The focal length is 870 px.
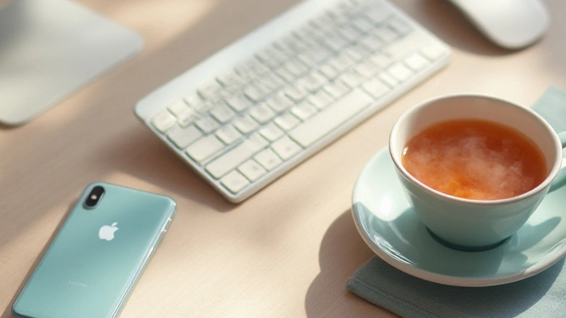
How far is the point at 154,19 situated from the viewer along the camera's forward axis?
3.27ft

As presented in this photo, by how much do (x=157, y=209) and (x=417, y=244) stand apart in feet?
0.76

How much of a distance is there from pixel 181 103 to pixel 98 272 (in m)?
0.21

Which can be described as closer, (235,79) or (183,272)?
(183,272)

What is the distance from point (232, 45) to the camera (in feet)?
3.01

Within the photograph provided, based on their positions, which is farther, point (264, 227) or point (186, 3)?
point (186, 3)

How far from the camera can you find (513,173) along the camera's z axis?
0.70 metres

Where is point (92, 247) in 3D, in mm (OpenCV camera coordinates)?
(-165, 77, 745)

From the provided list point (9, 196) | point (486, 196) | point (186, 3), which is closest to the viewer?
point (486, 196)

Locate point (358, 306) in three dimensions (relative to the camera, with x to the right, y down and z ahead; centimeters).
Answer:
(6, 12, 71)

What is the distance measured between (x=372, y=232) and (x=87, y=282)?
9.5 inches

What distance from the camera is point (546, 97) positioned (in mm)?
868

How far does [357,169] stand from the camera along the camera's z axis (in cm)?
83

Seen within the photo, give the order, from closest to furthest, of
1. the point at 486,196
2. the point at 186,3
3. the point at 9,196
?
the point at 486,196 → the point at 9,196 → the point at 186,3

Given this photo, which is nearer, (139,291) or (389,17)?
(139,291)

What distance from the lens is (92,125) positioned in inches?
34.6

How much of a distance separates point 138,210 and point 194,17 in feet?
1.01

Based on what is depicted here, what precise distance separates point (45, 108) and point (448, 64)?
0.43m

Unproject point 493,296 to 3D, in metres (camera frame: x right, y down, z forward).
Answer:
(0.17, 0.11, 0.71)

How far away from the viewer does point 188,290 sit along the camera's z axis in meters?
0.73

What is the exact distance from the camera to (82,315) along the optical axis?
2.27 feet

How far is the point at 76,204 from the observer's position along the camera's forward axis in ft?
2.61

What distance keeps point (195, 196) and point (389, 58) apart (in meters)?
0.25
